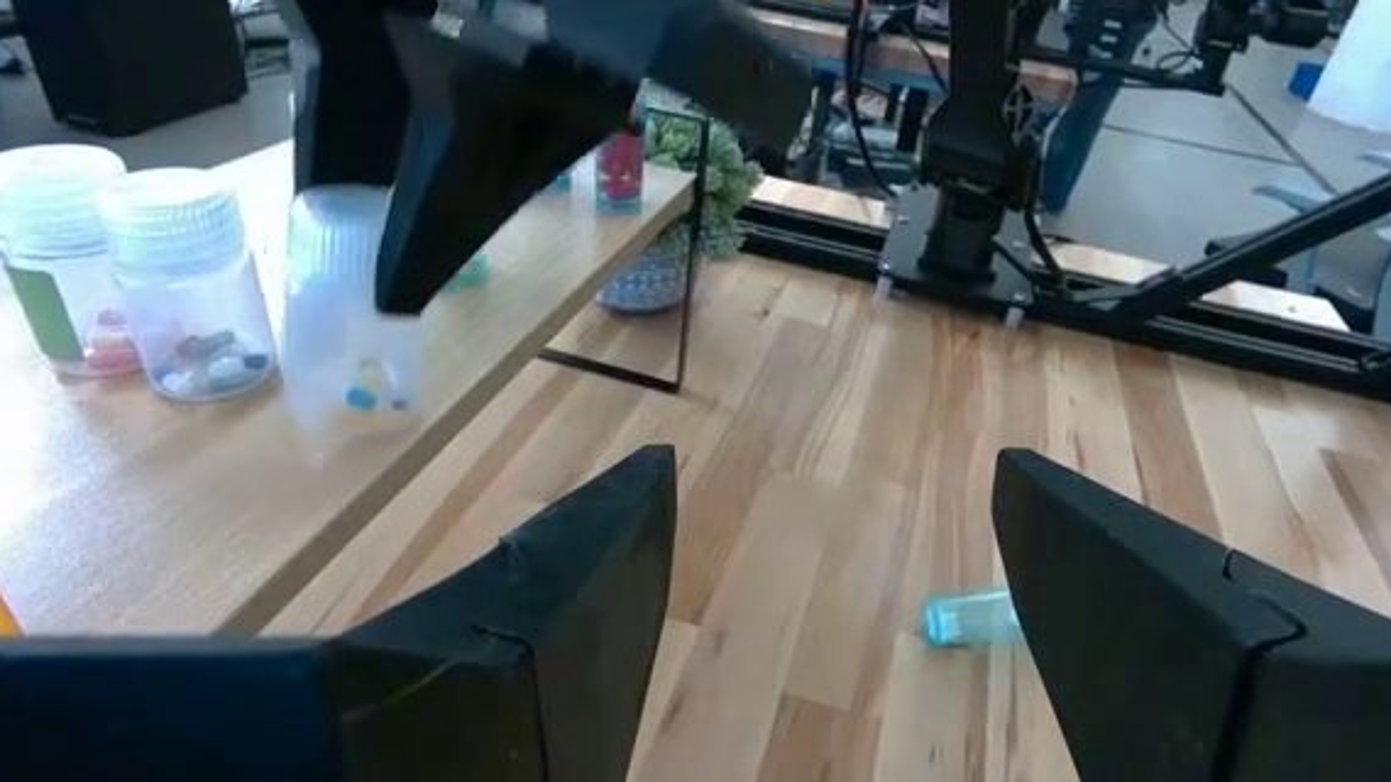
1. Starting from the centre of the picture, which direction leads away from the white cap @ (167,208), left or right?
right
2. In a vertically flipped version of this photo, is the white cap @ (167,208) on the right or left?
left
